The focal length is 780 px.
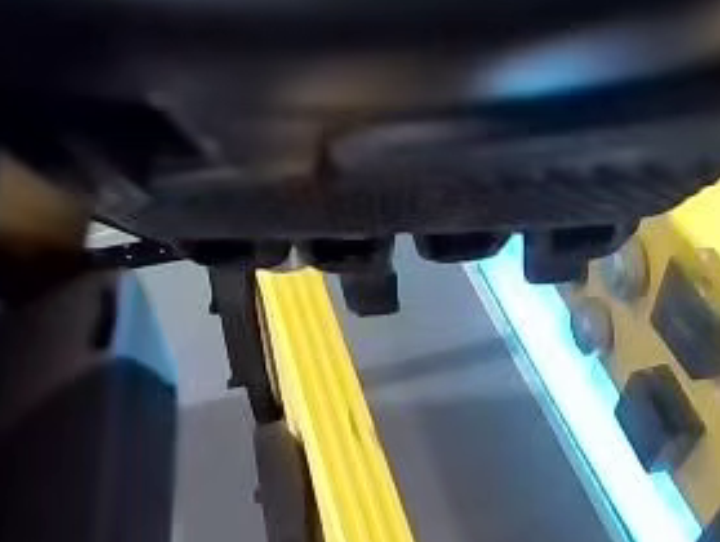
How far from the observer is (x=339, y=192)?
0.240 ft

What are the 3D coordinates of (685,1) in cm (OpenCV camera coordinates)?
(2.1, -1.7, 5.4)

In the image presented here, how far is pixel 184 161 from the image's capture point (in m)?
0.067

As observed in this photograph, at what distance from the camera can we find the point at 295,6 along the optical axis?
0.055 m

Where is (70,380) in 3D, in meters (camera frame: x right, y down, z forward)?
(-0.022, 0.009, 0.059)

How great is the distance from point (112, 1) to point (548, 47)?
2.9cm

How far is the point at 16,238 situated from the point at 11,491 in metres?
0.020

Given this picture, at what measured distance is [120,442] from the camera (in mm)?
64

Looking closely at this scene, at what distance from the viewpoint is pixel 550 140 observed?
6.5 cm

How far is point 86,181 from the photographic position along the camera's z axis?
0.066 m

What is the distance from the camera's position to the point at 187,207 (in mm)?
74

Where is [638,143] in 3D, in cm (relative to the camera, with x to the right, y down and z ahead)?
(2.2, -0.9, 6.4)

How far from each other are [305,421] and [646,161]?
507mm

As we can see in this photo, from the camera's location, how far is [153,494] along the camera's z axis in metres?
0.070

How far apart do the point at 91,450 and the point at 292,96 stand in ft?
0.103

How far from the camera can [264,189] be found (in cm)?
7.2
